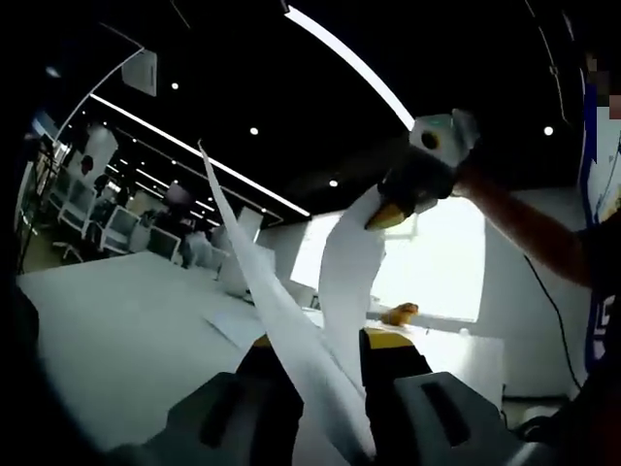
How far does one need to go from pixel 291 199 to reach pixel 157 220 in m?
3.45

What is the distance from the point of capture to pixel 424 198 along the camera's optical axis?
239mm

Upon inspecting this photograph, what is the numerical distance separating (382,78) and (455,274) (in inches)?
90.39

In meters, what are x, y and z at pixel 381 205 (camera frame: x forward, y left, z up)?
(0.247, -0.065, 0.036)

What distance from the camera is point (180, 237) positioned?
2.00 meters

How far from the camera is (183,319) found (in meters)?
0.25

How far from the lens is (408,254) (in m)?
2.83

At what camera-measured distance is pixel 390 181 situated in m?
0.26

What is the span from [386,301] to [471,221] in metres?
1.63

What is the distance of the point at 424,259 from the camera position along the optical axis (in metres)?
2.60

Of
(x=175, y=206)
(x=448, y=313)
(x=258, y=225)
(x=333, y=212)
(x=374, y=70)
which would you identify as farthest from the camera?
(x=258, y=225)

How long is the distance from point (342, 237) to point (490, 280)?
245.5 centimetres

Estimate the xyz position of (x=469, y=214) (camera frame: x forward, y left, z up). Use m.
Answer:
(2.308, -1.891, 0.274)

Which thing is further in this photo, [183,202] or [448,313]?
[183,202]

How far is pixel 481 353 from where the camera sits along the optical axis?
1.835ft

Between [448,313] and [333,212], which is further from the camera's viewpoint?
[333,212]

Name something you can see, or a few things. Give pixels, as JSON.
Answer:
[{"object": "paper", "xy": [347, 272]}, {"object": "white counter", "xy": [116, 330]}]

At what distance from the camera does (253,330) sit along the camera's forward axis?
378 mm
